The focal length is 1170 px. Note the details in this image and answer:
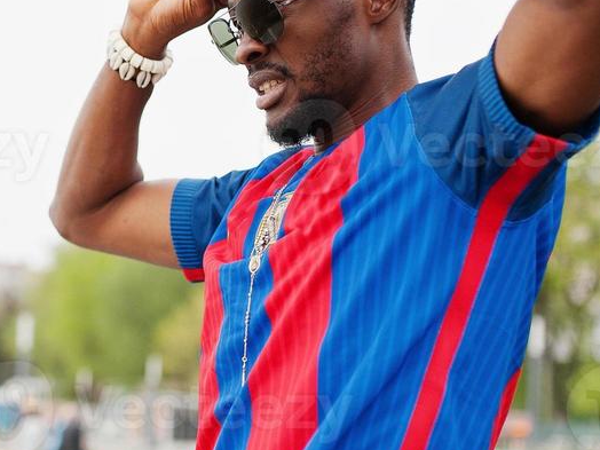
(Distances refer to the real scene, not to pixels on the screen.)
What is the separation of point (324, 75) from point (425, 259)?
15.0 inches

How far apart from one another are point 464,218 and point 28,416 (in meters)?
30.6

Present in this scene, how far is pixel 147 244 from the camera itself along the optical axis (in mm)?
2260

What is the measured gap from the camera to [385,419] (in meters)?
1.53

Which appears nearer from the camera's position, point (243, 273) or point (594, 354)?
point (243, 273)

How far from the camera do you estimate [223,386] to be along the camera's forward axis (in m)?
1.71

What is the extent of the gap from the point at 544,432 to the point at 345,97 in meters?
40.4

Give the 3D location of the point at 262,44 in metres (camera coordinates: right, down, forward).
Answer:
(-0.06, -0.28, 1.82)

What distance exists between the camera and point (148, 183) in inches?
91.1

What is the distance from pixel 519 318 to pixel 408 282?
182 millimetres

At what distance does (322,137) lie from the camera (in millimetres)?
1846

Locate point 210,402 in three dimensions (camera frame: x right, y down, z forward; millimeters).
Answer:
(-134, 263, 1751)

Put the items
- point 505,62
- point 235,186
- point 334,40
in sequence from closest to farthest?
point 505,62, point 334,40, point 235,186

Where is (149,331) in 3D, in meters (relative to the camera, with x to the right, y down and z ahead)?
(-8.17, 5.81, 63.63)

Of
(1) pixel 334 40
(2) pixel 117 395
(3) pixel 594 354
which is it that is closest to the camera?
(1) pixel 334 40

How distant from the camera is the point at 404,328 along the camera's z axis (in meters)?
1.54

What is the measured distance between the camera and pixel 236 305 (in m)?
1.75

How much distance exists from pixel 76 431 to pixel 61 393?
48131 millimetres

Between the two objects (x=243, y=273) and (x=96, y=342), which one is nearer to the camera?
(x=243, y=273)

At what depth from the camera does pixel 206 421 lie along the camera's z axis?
1717mm

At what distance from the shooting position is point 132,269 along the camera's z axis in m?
63.7

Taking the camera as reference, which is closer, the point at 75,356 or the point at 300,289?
the point at 300,289

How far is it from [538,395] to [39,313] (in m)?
41.6
